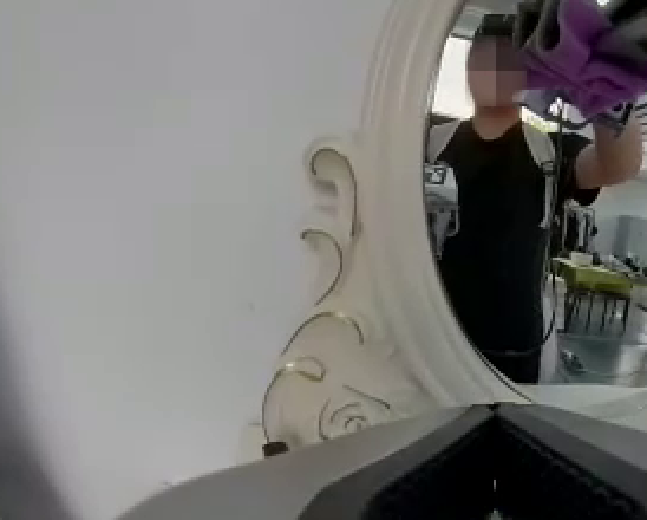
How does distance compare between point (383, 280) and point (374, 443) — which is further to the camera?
point (383, 280)

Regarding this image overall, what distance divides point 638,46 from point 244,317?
38.9 cm

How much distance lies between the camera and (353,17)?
25.3 centimetres

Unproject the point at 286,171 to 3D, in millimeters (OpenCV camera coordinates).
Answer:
(-30, -68, 290)

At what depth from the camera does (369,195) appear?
26.9cm

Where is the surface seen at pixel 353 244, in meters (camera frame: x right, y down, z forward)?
(0.022, -0.012, 0.283)

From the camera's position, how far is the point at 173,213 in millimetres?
328

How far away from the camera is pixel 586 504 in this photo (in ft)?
0.17

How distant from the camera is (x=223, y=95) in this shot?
0.29 meters

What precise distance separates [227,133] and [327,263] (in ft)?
0.43

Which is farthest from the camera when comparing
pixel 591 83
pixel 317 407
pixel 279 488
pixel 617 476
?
pixel 317 407

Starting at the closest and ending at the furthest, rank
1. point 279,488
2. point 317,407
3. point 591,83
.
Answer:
point 279,488 → point 591,83 → point 317,407

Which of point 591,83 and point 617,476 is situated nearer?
point 617,476

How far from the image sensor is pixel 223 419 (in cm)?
36.0

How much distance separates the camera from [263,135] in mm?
292

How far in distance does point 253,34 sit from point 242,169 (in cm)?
10.9

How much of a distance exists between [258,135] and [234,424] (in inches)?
10.31

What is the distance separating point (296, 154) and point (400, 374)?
0.20 meters

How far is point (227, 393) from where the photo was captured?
13.83 inches

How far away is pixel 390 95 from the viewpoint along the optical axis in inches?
9.90

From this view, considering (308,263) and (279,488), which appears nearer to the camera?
(279,488)

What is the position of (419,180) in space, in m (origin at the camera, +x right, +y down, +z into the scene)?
(0.068, -0.060, 0.258)

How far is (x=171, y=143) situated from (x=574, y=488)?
35.0 centimetres
